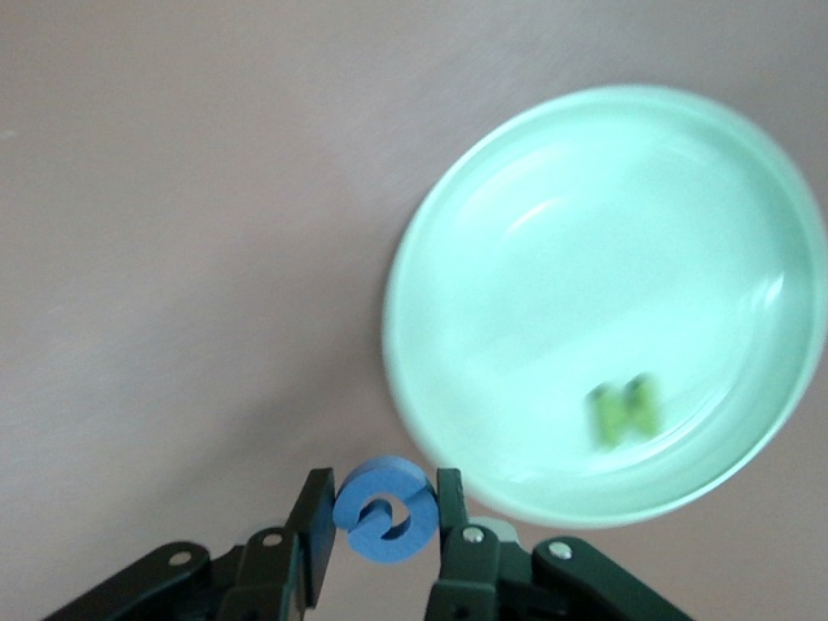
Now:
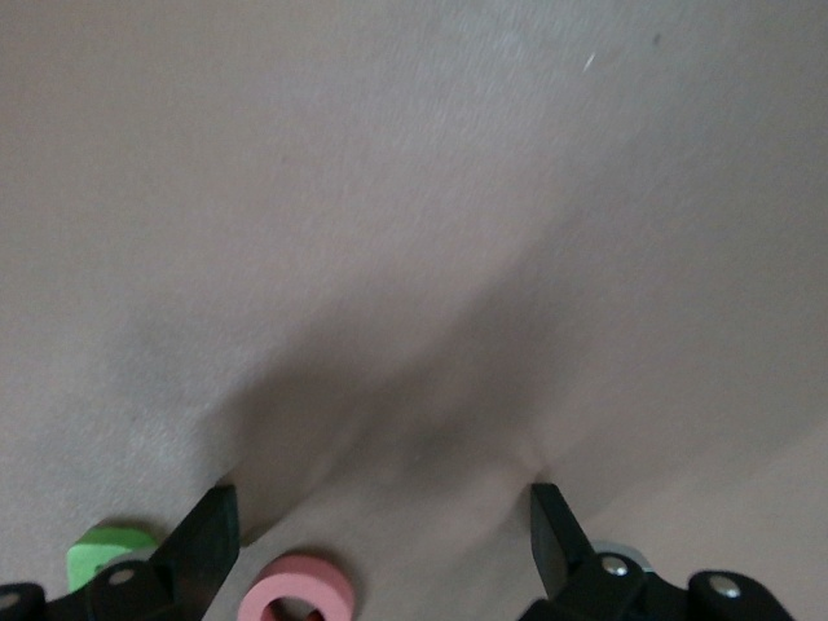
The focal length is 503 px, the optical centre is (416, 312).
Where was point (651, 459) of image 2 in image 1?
out of view
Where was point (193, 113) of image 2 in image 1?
[106, 532]
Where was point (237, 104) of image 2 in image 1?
[128, 532]
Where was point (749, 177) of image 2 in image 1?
[372, 603]
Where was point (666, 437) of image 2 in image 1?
out of view
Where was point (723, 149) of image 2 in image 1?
[361, 590]
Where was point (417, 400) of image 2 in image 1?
out of view
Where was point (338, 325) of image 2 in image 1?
out of view
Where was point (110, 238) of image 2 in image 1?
[52, 578]
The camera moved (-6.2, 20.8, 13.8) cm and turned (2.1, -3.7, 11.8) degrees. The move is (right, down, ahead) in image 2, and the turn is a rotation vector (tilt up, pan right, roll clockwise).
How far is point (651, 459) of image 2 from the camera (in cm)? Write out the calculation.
In image 1: out of view, so can't triangulate
Depth ≈ 14.5 cm
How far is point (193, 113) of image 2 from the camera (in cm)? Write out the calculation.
In image 1: (106, 532)
Lens distortion: small
Without the rotation = (106, 532) rotated by (-2.1, 3.7, -11.8) degrees = (195, 601)
Parallax in y = 601 − 113 = 488 px
Pixels from centre = 601 − 312 = 289 px
Depth = (focal length × move down − pixels from centre × move ahead) / parallax = (503 × 20.8 − 289 × 13.8) / 488 = (10462.4 − 3988.2) / 488 = 6474.2 / 488 = 13.3 cm
